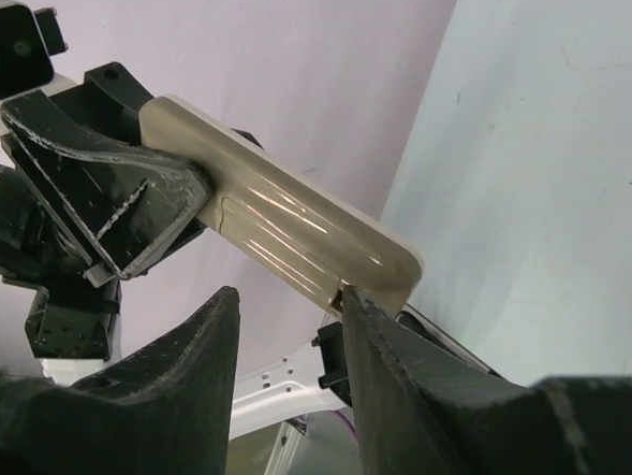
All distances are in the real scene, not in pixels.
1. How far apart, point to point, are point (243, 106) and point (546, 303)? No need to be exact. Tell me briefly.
About 475 mm.
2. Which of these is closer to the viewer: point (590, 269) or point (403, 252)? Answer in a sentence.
It's point (403, 252).
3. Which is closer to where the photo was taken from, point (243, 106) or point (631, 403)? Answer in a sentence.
That would be point (631, 403).
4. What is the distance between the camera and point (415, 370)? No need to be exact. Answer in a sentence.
Point (415, 370) sits about 81 mm away.
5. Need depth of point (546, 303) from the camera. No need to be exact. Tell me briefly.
Estimated at 431 mm.
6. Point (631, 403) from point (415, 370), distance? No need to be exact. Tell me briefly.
Roughly 49 mm in a straight line.
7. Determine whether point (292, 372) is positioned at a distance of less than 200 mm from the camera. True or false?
False.
